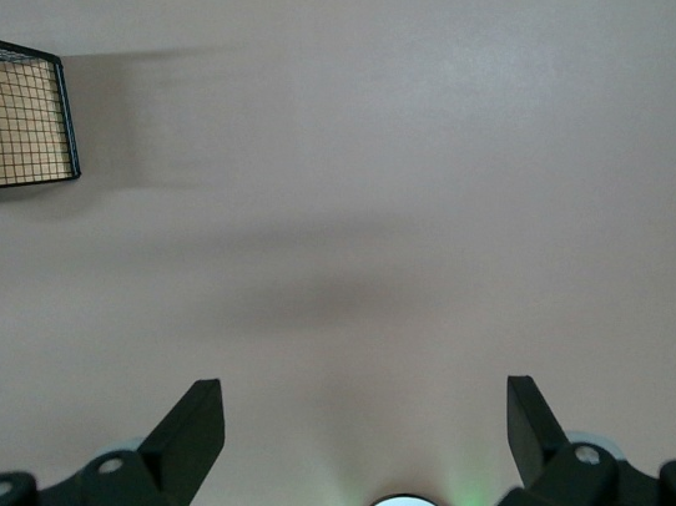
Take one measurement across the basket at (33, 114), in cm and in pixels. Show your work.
Physical size ≈ 16.7 cm
Edges: (38, 50), (38, 183)
Apparent size = 183 - 50 = 133 px
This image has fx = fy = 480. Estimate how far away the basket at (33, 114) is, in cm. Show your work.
Depth = focal length * physical size / apparent size = 480 * 16.7 / 133 = 60.3 cm
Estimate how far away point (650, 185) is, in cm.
61.9
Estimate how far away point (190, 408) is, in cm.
12.9
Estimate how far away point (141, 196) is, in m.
0.642
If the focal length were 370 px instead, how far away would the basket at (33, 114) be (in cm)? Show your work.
Depth = focal length * physical size / apparent size = 370 * 16.7 / 133 = 46.5 cm
